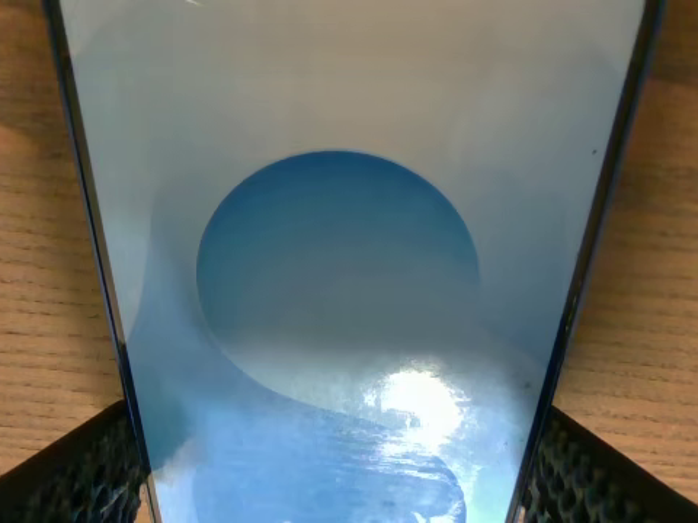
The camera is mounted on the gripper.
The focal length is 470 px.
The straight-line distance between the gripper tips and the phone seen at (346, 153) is 5.8 cm.
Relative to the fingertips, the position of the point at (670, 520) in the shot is lower.
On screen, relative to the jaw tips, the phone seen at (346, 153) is higher.
